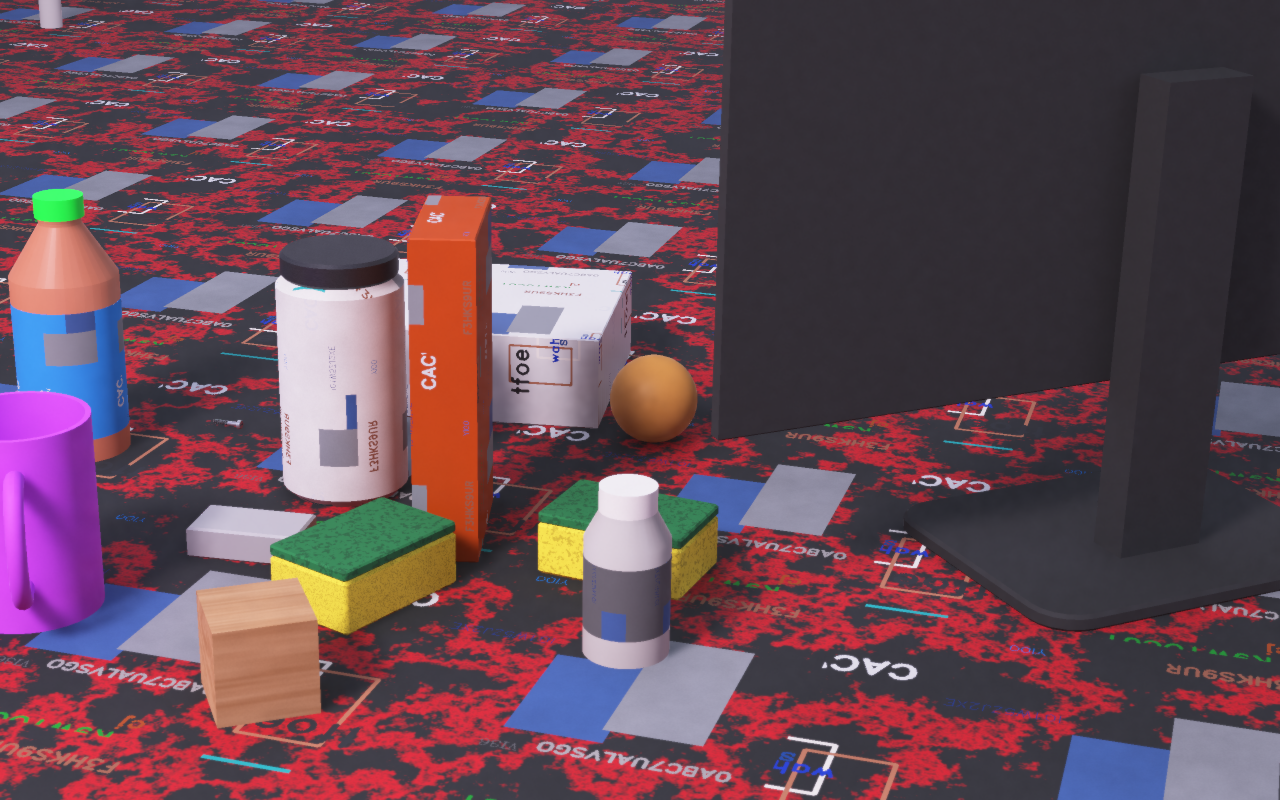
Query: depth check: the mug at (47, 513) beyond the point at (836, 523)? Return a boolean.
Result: False
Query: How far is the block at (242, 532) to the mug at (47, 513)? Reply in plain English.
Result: A string stretched from the block at (242, 532) to the mug at (47, 513) would measure 5.1 inches.
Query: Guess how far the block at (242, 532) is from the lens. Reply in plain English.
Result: The block at (242, 532) is at a depth of 46.5 inches.
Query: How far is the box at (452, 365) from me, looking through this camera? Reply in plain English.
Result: The box at (452, 365) appears at a camera distance of 45.3 inches.
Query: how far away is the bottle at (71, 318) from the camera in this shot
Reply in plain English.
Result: The bottle at (71, 318) is at a depth of 50.7 inches.
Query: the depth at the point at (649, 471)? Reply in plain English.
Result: The camera sees the point at (649, 471) at a depth of 52.2 inches.
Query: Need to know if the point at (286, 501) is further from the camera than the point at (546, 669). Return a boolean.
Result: True
